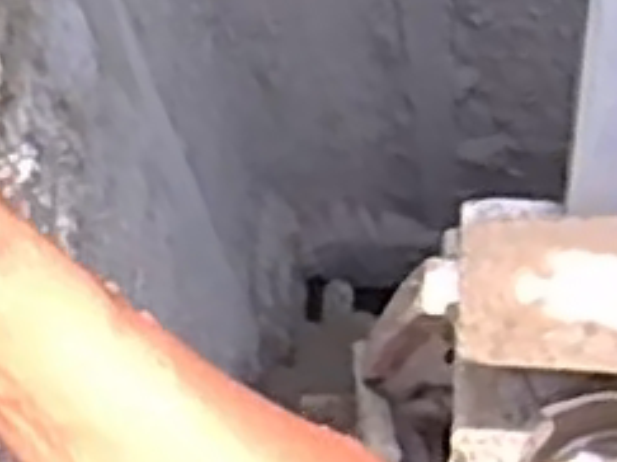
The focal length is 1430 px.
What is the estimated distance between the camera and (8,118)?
4.095 ft

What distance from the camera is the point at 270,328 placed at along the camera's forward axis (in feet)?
9.677

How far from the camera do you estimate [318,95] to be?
8.411 ft

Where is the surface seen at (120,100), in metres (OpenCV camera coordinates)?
(-0.211, -0.148, 1.655)

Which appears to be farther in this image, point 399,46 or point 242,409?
point 399,46

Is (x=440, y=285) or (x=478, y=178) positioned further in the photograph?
(x=478, y=178)

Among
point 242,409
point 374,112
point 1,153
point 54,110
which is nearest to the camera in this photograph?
point 242,409

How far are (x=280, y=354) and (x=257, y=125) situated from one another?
0.527 m

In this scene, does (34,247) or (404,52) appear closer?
(34,247)

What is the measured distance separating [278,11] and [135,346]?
6.165 feet

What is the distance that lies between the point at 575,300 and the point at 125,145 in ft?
2.150

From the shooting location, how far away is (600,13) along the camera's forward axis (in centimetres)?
122.6

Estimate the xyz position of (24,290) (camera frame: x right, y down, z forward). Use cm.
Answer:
(-8.1, 1.7, 42.1)

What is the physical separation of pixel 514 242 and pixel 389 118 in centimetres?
135.7

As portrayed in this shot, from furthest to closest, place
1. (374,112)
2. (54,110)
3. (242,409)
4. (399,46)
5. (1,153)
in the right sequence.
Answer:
(374,112)
(399,46)
(54,110)
(1,153)
(242,409)

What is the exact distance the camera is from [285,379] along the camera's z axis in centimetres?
288.0

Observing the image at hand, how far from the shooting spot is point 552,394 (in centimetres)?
140.5

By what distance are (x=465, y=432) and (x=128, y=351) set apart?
1029mm

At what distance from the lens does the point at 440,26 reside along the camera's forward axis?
218.3cm

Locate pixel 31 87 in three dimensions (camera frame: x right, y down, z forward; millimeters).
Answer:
(-247, -128, 1321)

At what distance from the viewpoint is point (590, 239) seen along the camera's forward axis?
1260 millimetres

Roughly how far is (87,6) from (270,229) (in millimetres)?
1470

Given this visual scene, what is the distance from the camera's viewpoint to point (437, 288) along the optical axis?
1444 mm
